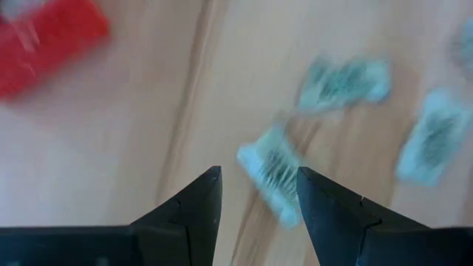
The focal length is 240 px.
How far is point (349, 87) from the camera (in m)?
0.145
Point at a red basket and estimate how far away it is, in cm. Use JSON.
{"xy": [53, 33], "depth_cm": 14.4}
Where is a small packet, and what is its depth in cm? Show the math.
Location: (437, 134)
Endpoints: (415, 182), (453, 99)
Size in the image = √((453 - 415)² + (182 - 99)²) = 91 px
Actual size ≈ 5.6 cm
Distance from the camera = focal length × actual size / size in the image = 240 × 5.6 / 91 = 14.8 cm
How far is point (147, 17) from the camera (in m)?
0.150
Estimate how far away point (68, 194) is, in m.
0.150
